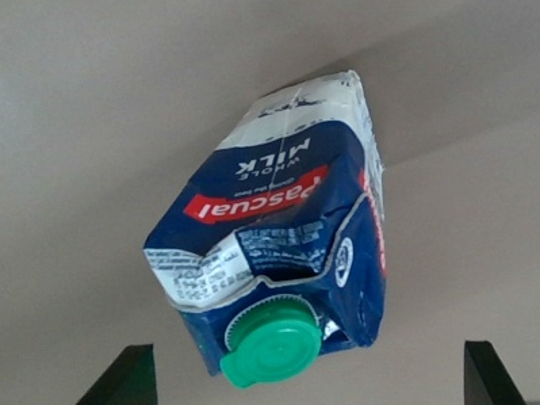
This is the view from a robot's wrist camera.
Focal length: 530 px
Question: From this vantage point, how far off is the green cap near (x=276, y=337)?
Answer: 0.181 m

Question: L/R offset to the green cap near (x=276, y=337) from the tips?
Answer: left 0.012 m

